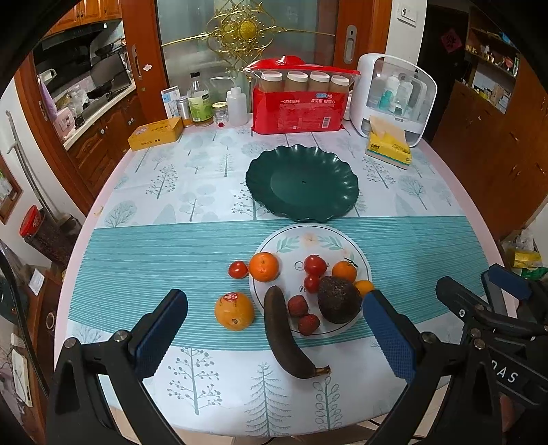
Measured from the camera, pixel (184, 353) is 0.253 m away.
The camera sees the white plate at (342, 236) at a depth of 0.375 m.
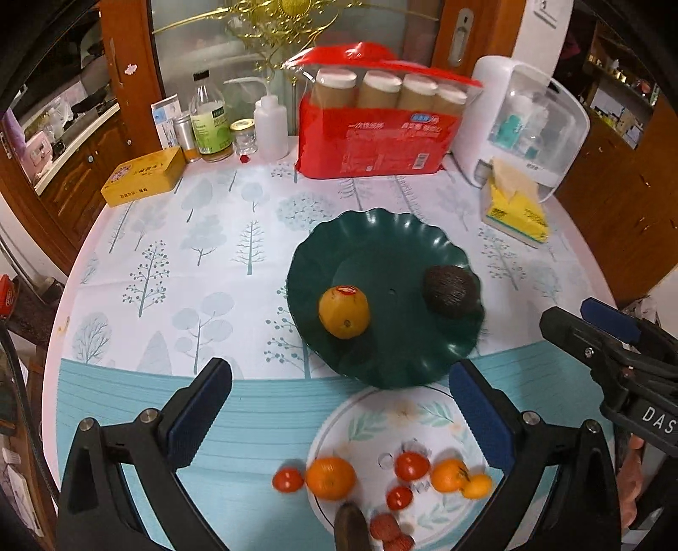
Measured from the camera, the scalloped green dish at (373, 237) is 0.351 m away.
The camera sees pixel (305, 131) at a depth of 0.337 m.
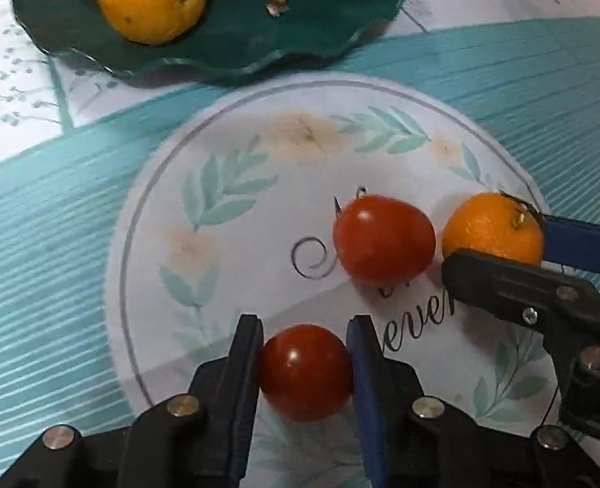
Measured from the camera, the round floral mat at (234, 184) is 0.162 m away.
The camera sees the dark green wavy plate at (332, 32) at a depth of 0.186 m.
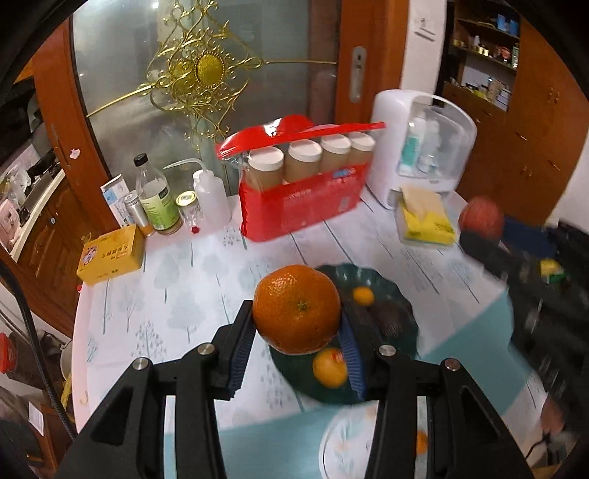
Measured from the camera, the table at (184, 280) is 0.402 m away.
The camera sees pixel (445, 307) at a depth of 0.362 m.
